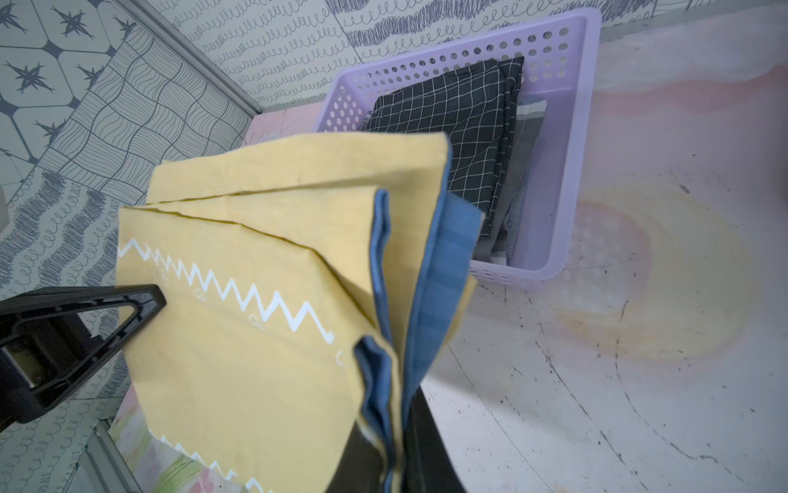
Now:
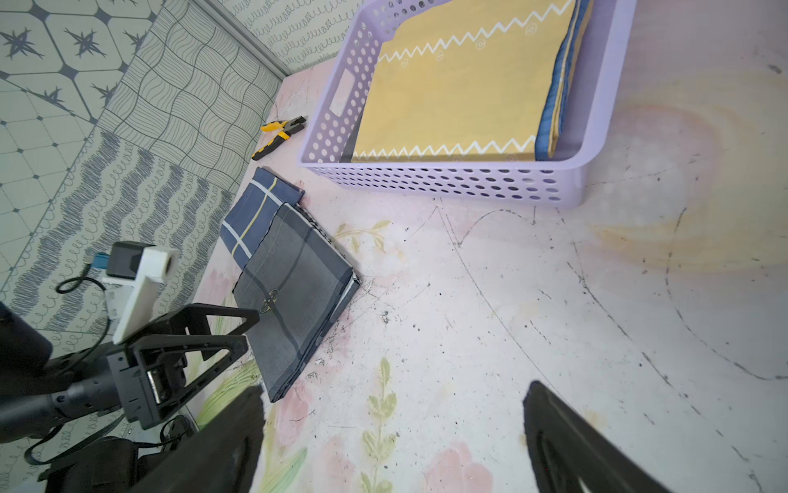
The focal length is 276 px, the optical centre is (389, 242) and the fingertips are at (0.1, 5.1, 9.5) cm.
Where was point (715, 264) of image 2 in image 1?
[651, 353]
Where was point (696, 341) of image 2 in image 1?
[641, 422]
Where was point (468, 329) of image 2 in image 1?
[449, 402]
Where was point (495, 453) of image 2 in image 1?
out of view
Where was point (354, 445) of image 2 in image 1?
out of view
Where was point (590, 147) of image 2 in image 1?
[556, 262]
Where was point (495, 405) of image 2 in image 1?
[476, 480]
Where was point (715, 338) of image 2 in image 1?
[655, 419]
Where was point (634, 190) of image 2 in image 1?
[587, 280]
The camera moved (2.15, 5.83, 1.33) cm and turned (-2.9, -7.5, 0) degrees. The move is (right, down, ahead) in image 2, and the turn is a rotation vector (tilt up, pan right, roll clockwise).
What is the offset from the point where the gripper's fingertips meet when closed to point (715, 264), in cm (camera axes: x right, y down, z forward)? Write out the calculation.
In image 1: (651, 353)
Lens distortion: small, but non-square pixels can throw off triangulation
Estimated depth ≈ 18.2 cm
Right of the camera = (x - centre x) · depth / focal length = (715 - 389) · 18.2 / 276 = 21.5 cm
Down from the camera = (y - centre y) · depth / focal length = (264 - 242) · 18.2 / 276 = 1.5 cm
Offset = (right, down, depth) - fingertips = (21.5, 1.5, 18.2) - (0.1, 5.1, 9.5) = (21.4, -3.6, 8.7) cm
Would closing now pinch that exact spot? no
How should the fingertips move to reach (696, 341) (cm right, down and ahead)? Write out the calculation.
In image 1: (641, 422)
Lens distortion: small, but non-square pixels can throw off triangulation
Estimated depth ≈ 17.6 cm
Right of the camera ≈ 19.6 cm
Down from the camera ≈ 5.9 cm
Offset = (right, down, depth) - fingertips = (19.6, 5.9, 17.6) - (0.1, 5.1, 9.5) = (19.5, 0.8, 8.1) cm
Would closing now pinch that exact spot? no
